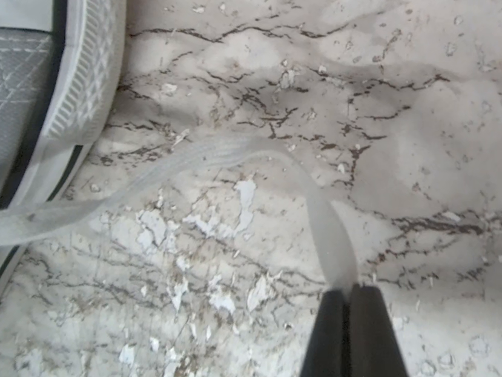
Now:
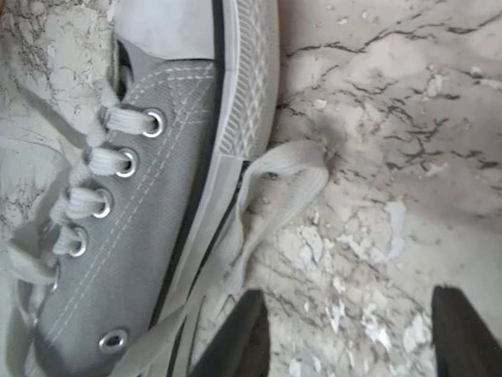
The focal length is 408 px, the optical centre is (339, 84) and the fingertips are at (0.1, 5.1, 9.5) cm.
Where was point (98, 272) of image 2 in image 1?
out of view
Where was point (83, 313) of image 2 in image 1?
out of view
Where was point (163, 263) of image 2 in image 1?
out of view
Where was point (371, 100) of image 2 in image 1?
[226, 88]
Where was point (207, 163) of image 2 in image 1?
[31, 148]
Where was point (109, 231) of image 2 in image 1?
out of view
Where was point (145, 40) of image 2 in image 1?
out of view
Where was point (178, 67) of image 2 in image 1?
[1, 36]
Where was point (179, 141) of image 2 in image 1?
out of view
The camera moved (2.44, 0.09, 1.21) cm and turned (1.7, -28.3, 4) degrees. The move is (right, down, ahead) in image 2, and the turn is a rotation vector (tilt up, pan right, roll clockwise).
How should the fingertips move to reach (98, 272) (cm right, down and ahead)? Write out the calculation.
Match in image 1: out of view, so can't triangulate
Estimated depth: about 14.1 cm
Right of the camera: about -8.4 cm
Down from the camera: about 6.1 cm
Offset = (right, down, depth) - fingertips = (-8.4, 6.1, 14.1) - (0.1, 5.1, 9.5) = (-8.5, 1.0, 4.6) cm
Between the fingers? no
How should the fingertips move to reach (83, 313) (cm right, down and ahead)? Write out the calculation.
Match in image 1: out of view, so can't triangulate
Estimated depth: about 14.0 cm
Right of the camera: about -8.8 cm
Down from the camera: about 7.3 cm
Offset = (right, down, depth) - fingertips = (-8.8, 7.3, 14.0) - (0.1, 5.1, 9.5) = (-8.9, 2.2, 4.5) cm
Between the fingers? no
